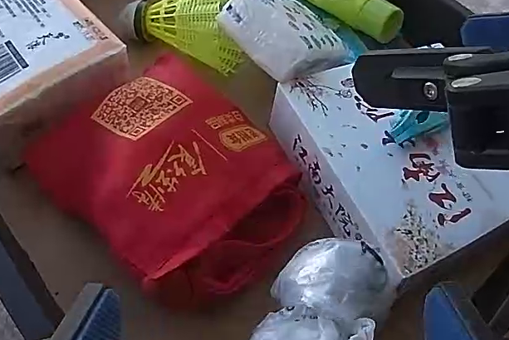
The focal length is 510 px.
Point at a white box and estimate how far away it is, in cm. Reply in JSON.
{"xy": [390, 196], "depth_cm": 23.1}
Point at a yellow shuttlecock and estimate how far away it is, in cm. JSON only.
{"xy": [190, 17], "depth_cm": 28.1}
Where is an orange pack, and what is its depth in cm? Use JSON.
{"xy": [24, 53], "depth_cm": 23.5}
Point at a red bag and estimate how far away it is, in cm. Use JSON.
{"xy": [164, 170], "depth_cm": 21.2}
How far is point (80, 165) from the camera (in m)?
0.224
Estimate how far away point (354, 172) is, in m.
0.237
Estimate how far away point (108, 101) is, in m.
0.235
